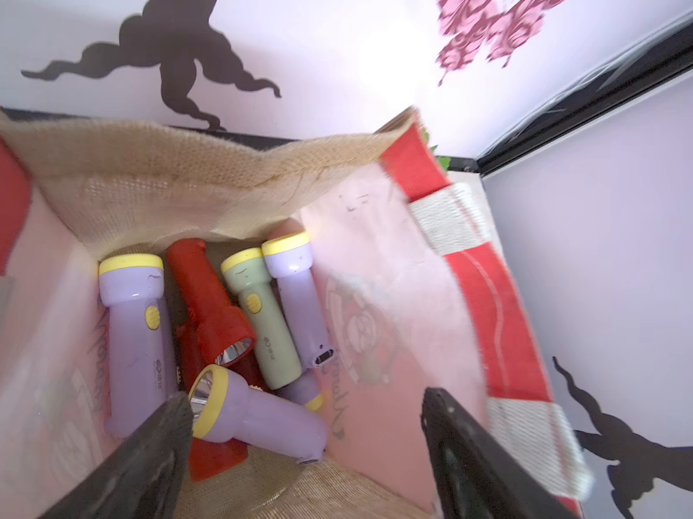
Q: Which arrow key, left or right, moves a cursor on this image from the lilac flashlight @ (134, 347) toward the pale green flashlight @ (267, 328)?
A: right
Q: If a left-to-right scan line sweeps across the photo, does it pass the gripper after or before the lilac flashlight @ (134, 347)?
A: after
